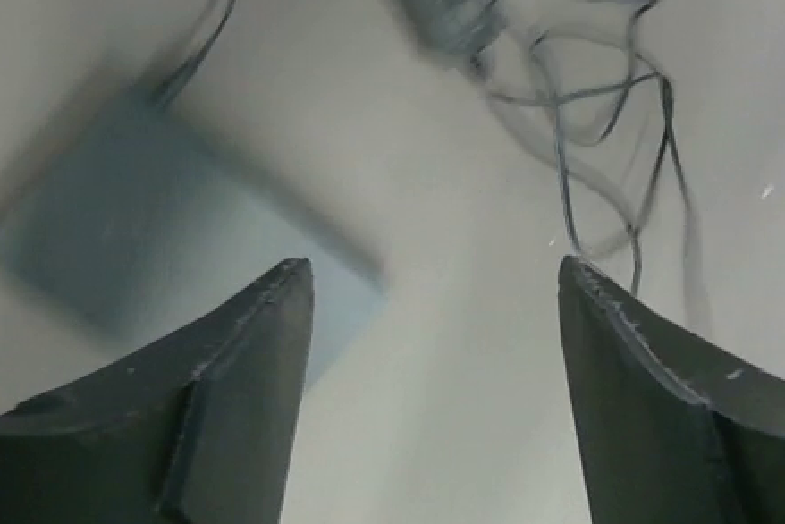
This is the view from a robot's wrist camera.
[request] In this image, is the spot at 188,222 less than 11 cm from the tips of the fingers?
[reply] no
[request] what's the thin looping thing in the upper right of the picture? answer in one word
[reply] cord
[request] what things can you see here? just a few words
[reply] flat bluish-grey square, tangled thin cord, blurry grey object, gripper fingers
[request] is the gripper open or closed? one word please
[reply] open
